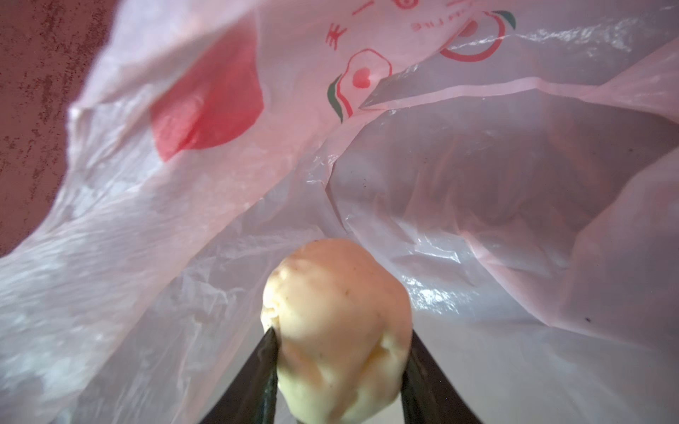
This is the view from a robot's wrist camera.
Depth comparison of the pale beige lumpy ball near [337, 311] and the point at [65, 41]: the farther is the point at [65, 41].
Seen from the camera, the point at [461, 367] lies at a depth of 189 mm.
The point at [341, 280] has a depth from the camera of 85 mm.
Measured from the camera, the point at [492, 207] is 200 mm away.
Comparing the point at [410, 373] and the point at [616, 167], the smaller distance from the camera belongs to the point at [410, 373].
The z-distance from the camera to the point at [517, 363] is 173 mm.
